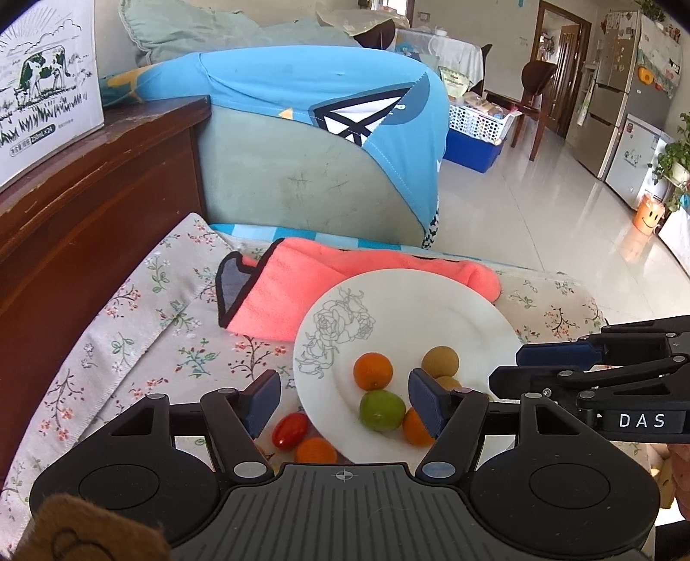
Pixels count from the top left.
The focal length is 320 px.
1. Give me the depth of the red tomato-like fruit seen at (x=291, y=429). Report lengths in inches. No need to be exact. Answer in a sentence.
The red tomato-like fruit seen at (x=291, y=429) is at a depth of 8 inches.
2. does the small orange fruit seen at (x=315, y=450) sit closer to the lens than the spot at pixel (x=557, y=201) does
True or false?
true
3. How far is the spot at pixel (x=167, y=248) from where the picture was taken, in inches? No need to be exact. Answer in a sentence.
The camera sees the spot at pixel (x=167, y=248) at a depth of 12 inches.
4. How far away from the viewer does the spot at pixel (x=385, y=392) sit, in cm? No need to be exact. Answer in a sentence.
Relative to the camera, the spot at pixel (x=385, y=392) sits at a depth of 22 centimetres.
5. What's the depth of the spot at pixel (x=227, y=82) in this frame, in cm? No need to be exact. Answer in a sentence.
The spot at pixel (x=227, y=82) lies at roughly 31 centimetres from the camera.
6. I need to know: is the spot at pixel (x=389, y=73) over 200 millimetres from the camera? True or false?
true
